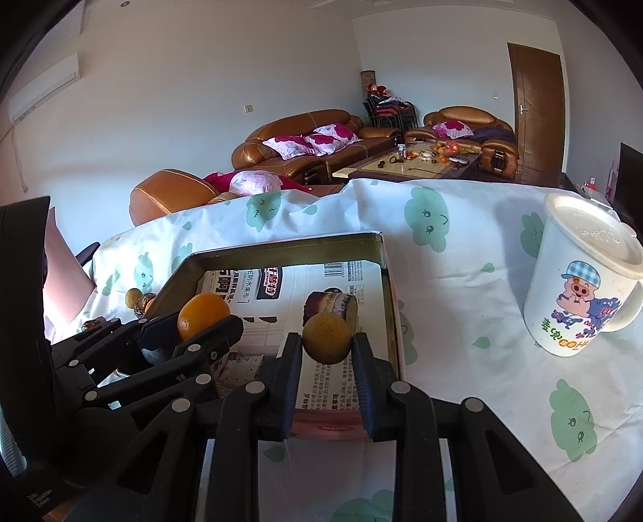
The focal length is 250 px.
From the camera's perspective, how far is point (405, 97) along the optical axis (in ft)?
10.530

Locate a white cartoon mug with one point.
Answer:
(583, 281)

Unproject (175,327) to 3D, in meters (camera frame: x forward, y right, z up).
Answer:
(0.150, -0.106, -0.036)

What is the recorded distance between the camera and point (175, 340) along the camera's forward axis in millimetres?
149

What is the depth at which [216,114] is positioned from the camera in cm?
201.2

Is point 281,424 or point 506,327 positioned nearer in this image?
point 281,424

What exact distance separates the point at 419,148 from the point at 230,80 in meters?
2.135

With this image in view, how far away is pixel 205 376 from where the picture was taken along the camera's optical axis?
0.297ft

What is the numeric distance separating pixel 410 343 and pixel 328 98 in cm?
392.5

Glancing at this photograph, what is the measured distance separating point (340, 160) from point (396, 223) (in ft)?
7.482

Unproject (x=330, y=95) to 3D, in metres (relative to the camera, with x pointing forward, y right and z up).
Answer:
(3.002, 0.085, 2.731)

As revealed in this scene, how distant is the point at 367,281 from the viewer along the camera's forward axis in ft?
0.723

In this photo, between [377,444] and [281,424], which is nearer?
[281,424]

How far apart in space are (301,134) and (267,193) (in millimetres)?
2734

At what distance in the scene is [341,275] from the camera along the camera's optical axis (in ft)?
0.752

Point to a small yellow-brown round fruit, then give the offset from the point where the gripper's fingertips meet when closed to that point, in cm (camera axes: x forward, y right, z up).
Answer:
[326,337], offset (-1.6, 0.0, 0.8)

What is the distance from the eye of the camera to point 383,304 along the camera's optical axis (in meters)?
0.198

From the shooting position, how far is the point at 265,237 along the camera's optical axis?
0.242m

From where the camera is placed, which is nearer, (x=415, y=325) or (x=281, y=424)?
(x=281, y=424)
